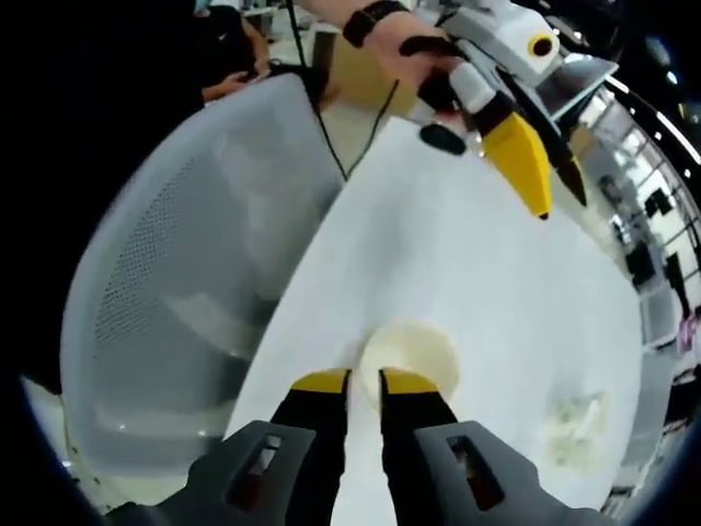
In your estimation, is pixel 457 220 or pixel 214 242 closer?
pixel 214 242

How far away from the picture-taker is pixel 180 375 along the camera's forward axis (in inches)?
6.42

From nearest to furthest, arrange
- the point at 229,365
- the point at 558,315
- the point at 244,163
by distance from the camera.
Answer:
the point at 244,163 → the point at 229,365 → the point at 558,315

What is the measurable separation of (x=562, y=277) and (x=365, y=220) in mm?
405

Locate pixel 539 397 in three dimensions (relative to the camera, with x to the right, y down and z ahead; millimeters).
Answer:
(268, 198, 235)

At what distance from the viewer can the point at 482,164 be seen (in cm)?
41.6

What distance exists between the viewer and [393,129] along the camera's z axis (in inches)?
15.99

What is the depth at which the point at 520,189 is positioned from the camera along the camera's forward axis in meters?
0.09

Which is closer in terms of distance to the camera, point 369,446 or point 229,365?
point 369,446

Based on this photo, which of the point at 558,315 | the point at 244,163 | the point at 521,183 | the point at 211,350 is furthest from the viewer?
the point at 558,315

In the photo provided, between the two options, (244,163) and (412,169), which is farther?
(412,169)

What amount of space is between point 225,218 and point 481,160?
0.49m

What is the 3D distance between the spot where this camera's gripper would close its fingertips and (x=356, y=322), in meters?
0.12

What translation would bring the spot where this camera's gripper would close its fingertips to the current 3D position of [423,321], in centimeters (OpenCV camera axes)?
(5.8, 0.8, 13.0)

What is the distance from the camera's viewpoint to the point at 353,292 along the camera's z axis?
10.19 inches

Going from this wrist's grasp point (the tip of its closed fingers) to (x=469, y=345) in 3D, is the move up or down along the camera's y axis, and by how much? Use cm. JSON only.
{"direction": "down", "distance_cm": 4.1}

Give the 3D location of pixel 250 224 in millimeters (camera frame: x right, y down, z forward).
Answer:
(-114, -44, 214)

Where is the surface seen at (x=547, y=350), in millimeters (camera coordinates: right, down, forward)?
(295, 133, 269)

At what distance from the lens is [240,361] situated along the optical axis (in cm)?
24.6

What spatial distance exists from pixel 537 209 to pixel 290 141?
0.762 feet

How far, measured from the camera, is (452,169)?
1.264 ft

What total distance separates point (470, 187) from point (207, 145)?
399 millimetres

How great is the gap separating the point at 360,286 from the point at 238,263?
13.7 centimetres

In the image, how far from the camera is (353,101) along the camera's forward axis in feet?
5.26

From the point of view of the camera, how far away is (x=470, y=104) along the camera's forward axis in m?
0.10

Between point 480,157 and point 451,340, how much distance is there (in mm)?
405

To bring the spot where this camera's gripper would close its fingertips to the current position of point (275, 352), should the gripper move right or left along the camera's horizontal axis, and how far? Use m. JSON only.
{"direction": "left", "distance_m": 0.101}
